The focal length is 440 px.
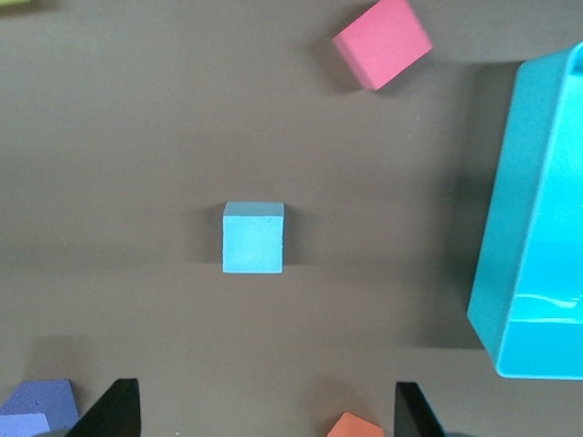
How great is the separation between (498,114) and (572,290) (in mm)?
238

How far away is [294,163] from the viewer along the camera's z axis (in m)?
0.465

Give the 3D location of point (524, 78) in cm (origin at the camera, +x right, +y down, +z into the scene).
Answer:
(23.0, -13.8, 42.7)

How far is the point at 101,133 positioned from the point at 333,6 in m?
0.265

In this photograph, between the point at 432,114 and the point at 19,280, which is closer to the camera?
the point at 432,114

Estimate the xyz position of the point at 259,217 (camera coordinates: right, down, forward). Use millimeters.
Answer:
(-31, 0, 423)

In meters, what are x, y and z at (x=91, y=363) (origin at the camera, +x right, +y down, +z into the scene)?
(-0.246, 0.179, 0.529)

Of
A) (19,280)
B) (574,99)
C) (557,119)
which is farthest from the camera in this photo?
(19,280)

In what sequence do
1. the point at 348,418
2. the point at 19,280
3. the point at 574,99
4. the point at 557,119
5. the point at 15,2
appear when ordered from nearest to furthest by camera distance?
the point at 557,119
the point at 15,2
the point at 574,99
the point at 19,280
the point at 348,418

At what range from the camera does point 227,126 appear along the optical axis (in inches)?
17.82

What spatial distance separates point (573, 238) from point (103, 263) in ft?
1.773

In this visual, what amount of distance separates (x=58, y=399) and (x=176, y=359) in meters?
0.145

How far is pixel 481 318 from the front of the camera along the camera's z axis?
0.476 metres

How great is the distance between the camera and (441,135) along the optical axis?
18.12 inches

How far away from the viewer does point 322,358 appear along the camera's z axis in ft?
1.756

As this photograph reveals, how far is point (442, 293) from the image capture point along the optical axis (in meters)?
0.514

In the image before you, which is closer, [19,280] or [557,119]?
[557,119]

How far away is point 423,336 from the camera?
53.1 cm

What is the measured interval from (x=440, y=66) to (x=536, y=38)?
100 mm

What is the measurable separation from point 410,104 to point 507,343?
28.6 centimetres

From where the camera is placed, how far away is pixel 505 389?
557mm

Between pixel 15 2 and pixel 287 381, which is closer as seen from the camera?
pixel 15 2

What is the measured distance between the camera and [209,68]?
0.436 metres
